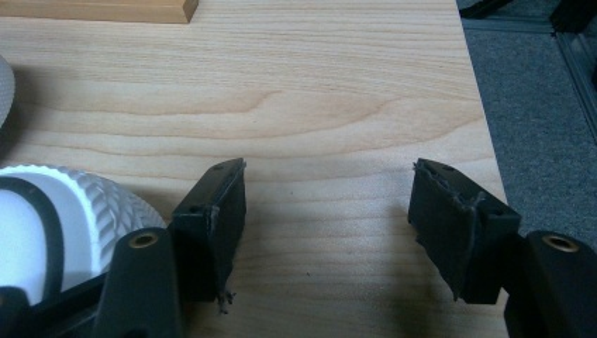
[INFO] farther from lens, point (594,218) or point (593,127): point (593,127)
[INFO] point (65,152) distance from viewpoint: 12.7 cm
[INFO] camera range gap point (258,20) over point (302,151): 4.4 cm
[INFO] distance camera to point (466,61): 14.6 cm
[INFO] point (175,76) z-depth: 14.8 cm
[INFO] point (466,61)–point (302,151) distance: 9.3 cm
